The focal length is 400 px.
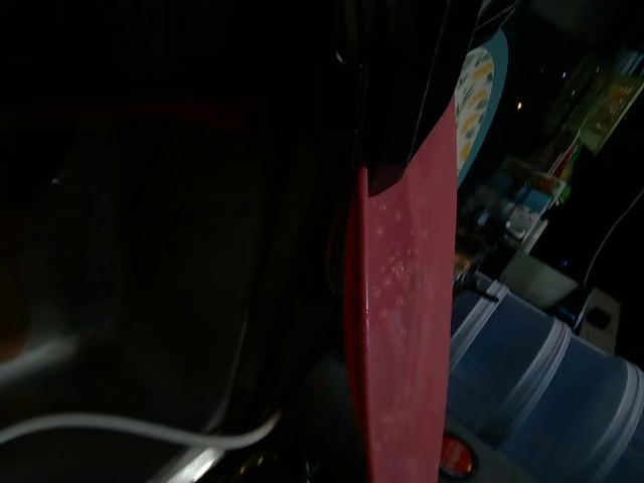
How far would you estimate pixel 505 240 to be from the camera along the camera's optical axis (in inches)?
32.58

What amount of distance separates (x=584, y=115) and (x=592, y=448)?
0.720 meters

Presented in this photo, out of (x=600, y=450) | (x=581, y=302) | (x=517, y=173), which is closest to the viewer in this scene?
(x=600, y=450)

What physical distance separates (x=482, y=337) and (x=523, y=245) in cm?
39.2

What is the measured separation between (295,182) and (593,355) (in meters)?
0.532

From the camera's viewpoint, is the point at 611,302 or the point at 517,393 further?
the point at 611,302

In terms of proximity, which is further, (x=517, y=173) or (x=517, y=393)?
(x=517, y=173)

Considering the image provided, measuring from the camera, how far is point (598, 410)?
49.0cm

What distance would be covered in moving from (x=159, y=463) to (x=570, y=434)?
0.486 m

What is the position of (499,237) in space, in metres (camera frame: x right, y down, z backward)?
(0.366, -0.021, -0.812)

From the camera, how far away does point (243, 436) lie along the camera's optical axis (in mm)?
394

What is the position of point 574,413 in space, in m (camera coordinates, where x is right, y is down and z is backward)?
(0.327, 0.213, -0.508)

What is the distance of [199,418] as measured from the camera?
390mm

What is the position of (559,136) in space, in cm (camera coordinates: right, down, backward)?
(53.3, -25.0, -87.8)

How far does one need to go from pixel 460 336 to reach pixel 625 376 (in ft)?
0.662

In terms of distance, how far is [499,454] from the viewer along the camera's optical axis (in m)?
0.398

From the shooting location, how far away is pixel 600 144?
0.958m

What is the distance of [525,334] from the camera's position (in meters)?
0.566

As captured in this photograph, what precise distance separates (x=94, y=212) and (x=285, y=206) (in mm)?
213

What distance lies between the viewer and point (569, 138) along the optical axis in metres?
0.888

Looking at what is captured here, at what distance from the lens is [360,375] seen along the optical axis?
0.085 m

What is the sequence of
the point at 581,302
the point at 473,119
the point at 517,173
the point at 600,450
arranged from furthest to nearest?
the point at 517,173 → the point at 581,302 → the point at 600,450 → the point at 473,119
